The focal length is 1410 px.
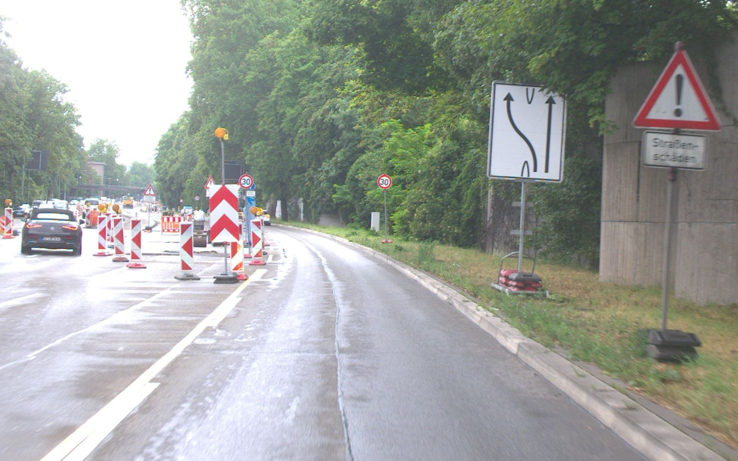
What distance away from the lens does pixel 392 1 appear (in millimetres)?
46299

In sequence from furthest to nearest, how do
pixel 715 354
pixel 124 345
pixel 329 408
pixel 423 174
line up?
pixel 423 174 → pixel 124 345 → pixel 715 354 → pixel 329 408

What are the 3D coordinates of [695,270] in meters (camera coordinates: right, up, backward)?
(5.33, -0.66, -23.03)

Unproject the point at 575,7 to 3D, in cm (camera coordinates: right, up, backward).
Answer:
(310, 334, -2122)

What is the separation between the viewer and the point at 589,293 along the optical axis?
23.8 metres

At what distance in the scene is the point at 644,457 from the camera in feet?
29.0

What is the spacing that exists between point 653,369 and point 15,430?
17.6ft

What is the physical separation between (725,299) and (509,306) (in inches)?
148

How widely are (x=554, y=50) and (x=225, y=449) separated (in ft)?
47.3

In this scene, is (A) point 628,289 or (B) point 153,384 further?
(A) point 628,289

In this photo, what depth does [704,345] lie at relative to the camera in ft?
49.1

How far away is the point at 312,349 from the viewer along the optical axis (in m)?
15.3

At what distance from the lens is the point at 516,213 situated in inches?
1794

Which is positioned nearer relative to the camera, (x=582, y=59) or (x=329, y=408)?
(x=329, y=408)

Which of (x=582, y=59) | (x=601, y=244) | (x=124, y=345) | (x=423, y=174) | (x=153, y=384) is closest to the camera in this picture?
(x=153, y=384)

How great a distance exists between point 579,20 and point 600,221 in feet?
37.7

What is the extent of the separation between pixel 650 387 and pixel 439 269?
874 inches

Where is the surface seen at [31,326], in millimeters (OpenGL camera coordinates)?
(-4224, -1193, -17678)

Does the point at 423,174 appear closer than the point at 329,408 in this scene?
No

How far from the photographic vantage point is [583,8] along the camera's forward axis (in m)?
22.2

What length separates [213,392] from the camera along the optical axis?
38.4ft

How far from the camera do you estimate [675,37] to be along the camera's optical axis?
70.0ft

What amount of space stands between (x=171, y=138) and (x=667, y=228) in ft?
33.3
